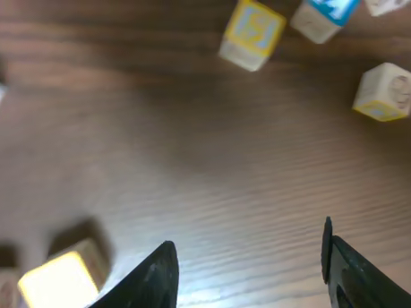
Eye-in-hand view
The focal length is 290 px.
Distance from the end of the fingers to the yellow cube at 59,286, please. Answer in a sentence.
Measured at the fingertips, my distance to the yellow cube at 59,286 is 12.3 cm.
